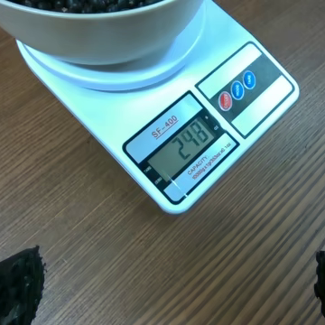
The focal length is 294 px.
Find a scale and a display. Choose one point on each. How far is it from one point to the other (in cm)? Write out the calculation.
Scale: at (271, 99), depth ≈ 23.3 cm
Display: at (187, 143), depth ≈ 21.0 cm
Difference in the image plane ≈ 7.6 cm
Depth difference = 23.3 - 21.0 = 2.3 cm
Straight-line distance = √(difference in the image plane² + depth difference²) = √(7.6² + 2.3²) = 7.9 cm
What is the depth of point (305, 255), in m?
0.22
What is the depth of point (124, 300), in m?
0.19
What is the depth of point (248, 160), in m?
0.23
